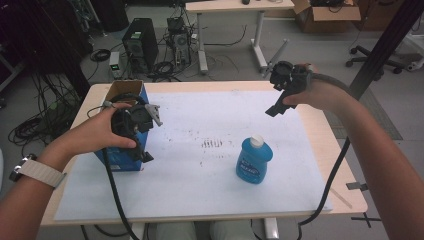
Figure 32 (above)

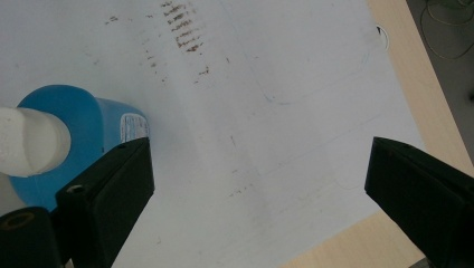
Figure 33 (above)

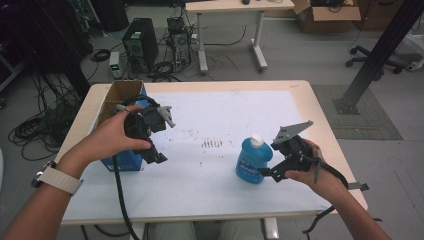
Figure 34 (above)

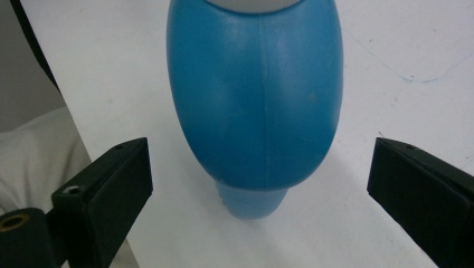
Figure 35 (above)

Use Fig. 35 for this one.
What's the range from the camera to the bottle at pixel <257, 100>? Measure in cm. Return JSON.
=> {"answer_cm": 5.8}
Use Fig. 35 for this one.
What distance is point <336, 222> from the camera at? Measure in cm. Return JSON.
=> {"answer_cm": 19.9}
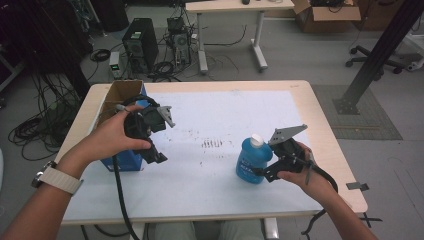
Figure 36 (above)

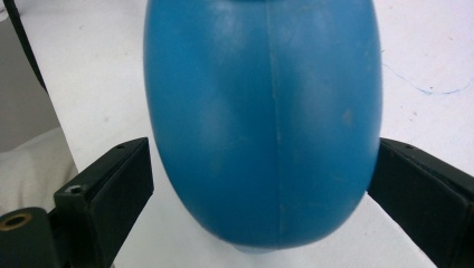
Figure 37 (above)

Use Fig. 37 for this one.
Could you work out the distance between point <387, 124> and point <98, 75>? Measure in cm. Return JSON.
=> {"answer_cm": 29.2}
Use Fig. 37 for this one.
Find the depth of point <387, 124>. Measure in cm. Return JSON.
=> {"answer_cm": 21.7}
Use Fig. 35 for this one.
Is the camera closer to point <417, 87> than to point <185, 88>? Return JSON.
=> {"answer": false}
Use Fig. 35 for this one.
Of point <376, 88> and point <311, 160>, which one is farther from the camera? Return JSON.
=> {"answer": "point <376, 88>"}
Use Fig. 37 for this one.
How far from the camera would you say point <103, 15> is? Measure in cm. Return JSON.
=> {"answer_cm": 30.4}
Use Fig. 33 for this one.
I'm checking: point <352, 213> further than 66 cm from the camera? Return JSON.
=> {"answer": false}
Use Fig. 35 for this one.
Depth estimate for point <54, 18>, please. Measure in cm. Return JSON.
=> {"answer_cm": 29.9}
